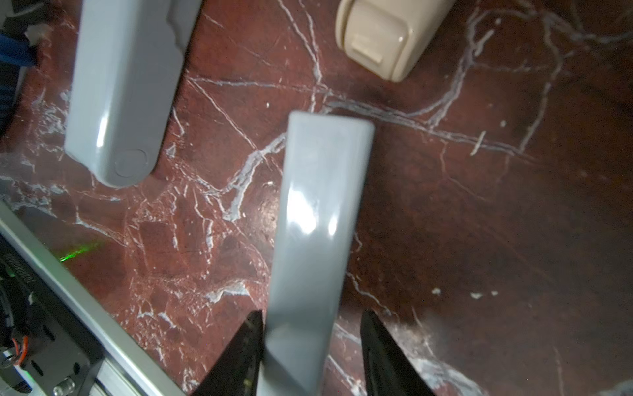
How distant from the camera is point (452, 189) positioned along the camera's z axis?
0.09 meters

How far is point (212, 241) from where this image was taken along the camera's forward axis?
5.18 inches

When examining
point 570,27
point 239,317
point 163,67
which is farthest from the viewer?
point 239,317

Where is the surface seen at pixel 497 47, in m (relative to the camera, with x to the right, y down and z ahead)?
(0.070, -0.052, 0.083)

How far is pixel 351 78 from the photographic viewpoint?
9.8 centimetres

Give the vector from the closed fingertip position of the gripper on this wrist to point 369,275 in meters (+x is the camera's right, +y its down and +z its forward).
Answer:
(0.027, -0.015, 0.012)

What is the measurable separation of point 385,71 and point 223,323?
15.1cm

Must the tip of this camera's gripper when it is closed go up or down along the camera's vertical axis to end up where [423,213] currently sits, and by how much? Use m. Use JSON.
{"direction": "up", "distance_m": 0.043}

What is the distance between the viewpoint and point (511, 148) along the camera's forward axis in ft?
0.28

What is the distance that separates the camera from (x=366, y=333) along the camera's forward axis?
0.09 m

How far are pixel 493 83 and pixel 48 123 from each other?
0.27 metres

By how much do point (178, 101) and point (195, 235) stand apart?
73mm

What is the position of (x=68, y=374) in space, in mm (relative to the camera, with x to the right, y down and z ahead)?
(-187, 129, 171)

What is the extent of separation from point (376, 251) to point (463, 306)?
0.04m

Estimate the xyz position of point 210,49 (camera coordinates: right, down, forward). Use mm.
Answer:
(-53, -71, 116)

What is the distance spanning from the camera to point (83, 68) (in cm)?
9.9

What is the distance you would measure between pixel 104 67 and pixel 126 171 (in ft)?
0.16

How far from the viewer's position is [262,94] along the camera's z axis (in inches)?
4.38

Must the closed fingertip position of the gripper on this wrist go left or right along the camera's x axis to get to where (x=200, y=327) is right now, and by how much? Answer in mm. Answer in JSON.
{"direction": "left", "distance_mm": 71}

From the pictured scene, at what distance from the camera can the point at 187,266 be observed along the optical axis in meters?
0.14

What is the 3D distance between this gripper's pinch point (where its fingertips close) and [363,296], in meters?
0.03

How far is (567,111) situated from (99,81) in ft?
0.62

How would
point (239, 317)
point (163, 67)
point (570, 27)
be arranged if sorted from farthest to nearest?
point (239, 317) > point (163, 67) > point (570, 27)

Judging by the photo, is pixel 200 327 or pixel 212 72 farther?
pixel 200 327

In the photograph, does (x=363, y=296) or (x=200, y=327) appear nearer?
(x=363, y=296)

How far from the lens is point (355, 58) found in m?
0.08

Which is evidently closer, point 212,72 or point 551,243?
point 551,243
